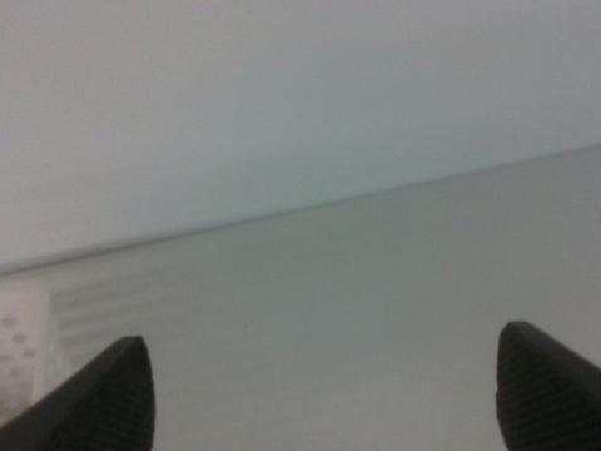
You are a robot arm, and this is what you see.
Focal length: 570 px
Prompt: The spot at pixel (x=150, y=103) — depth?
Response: Approx. 451 millimetres.

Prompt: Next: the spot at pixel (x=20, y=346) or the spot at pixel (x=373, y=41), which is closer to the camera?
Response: The spot at pixel (x=20, y=346).

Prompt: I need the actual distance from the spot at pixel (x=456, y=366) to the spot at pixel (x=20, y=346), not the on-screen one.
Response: Approx. 308 millimetres.

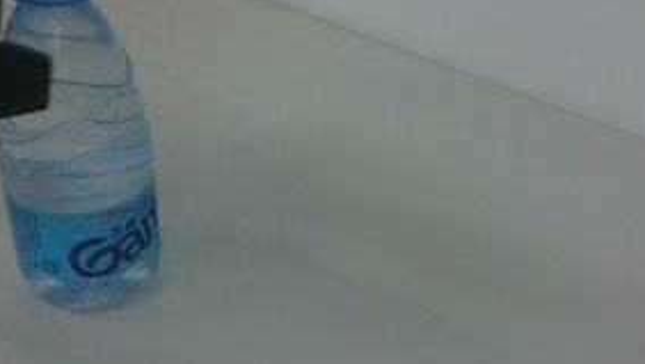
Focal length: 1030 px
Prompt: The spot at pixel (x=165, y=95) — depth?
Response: Approx. 659 millimetres.

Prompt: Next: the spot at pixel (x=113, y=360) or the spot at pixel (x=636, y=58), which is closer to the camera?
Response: The spot at pixel (x=113, y=360).

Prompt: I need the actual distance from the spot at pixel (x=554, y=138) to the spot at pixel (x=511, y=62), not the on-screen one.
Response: Approx. 61 millimetres.

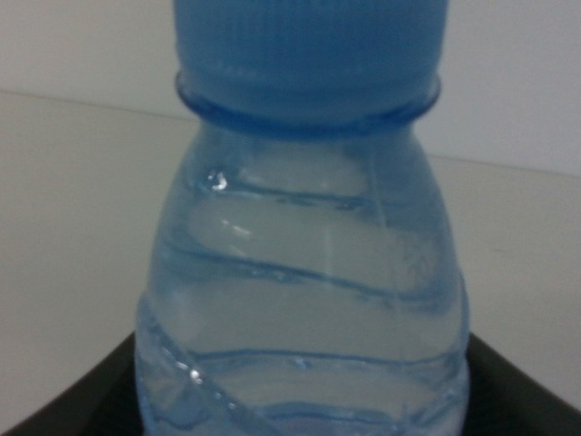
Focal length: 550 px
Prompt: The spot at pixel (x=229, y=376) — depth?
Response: Approx. 231 millimetres.

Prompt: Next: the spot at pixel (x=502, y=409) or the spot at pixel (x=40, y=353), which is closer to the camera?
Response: The spot at pixel (x=502, y=409).

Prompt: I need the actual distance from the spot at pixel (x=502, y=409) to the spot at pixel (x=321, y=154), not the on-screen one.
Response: Approx. 298 millimetres.

